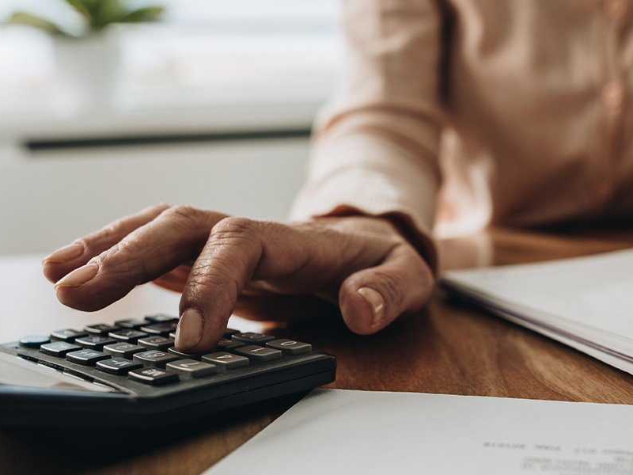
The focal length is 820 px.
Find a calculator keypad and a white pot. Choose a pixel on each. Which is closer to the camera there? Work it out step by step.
Calculator keypad: at (157, 350), depth ≈ 26.4 cm
White pot: at (87, 74), depth ≈ 100.9 cm
Compare the depths: 26.4 < 100.9
Closer: calculator keypad
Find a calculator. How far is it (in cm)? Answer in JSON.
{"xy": [79, 375], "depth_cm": 23.9}
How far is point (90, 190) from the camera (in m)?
0.973
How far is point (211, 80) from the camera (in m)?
1.216
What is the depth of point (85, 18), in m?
0.965
